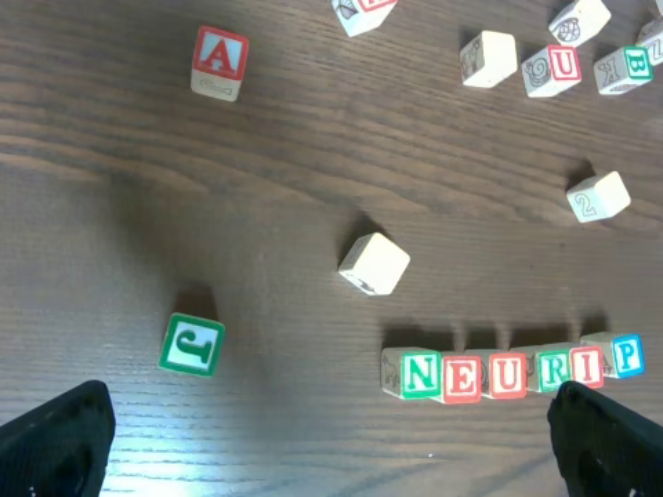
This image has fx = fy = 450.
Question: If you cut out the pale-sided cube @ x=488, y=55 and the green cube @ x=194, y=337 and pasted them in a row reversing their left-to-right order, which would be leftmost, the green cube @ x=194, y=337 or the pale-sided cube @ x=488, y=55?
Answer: The pale-sided cube

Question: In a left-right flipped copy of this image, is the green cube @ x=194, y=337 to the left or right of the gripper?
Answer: Right

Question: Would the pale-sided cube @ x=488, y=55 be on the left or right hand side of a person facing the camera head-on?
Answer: Left

